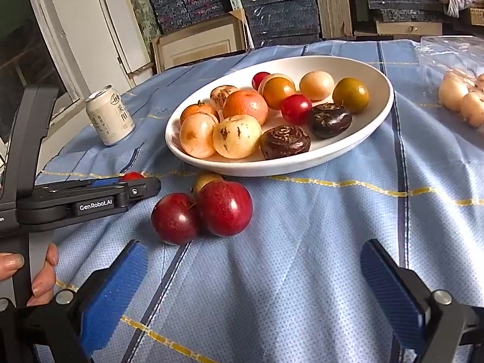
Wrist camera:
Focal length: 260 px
Would a student be correct in claiming the camera is closer to the white drink can at pixel (111,120) than to the red fruit at pixel (225,203)? no
Does a leftward nudge carry the white drink can at pixel (111,120) away from the centre or toward the centre of the image? away from the centre
Turn the picture upside down. Is the white drink can at pixel (111,120) now to the right or left of the red fruit at pixel (225,203)? right
